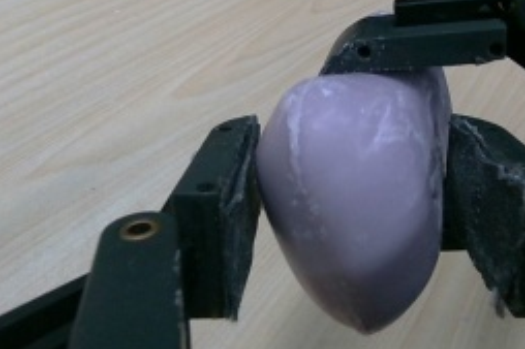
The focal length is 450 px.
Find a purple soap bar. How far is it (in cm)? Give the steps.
Position in the image: (352, 141)
Opposite edges: (353, 75), (353, 327)
Size in the image = 327 − 75 = 252 px
Physical size ≈ 5.2 cm
Depth = focal length × physical size / size in the image = 450 × 5.2 / 252 = 9.3 cm
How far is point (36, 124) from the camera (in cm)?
22.7
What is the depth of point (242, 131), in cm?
9.6
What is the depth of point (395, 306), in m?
0.090
